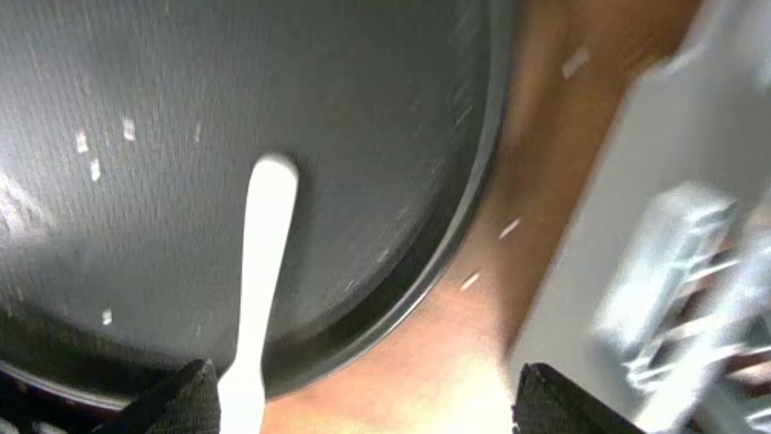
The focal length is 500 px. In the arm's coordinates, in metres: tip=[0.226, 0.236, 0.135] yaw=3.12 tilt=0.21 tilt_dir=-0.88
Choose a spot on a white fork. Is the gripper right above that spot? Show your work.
White fork: at (262, 267)
Where the gripper would land: (410, 208)
Offset right in the image ≈ -0.069 m
Offset up in the image ≈ -0.034 m
Image right, in the arm's axes = (cos(yaw), sin(yaw)) = (cos(3.12), sin(3.12)) = (-1.000, 0.022)
Image up, in the arm's axes = (-sin(yaw), cos(yaw)) = (-0.022, -1.000)
Move = offset right × image right + offset up × image up = -0.069 × (-1.000, 0.022) + (-0.034) × (-0.022, -1.000) = (0.070, 0.032) m
Goal = tip + move = (0.226, 0.236) + (0.070, 0.032) = (0.296, 0.268) m
Distance to move = √(0.070² + 0.032²) = 0.077 m
Lined up (within 0.02 m)? 0.077 ≥ 0.02, so no
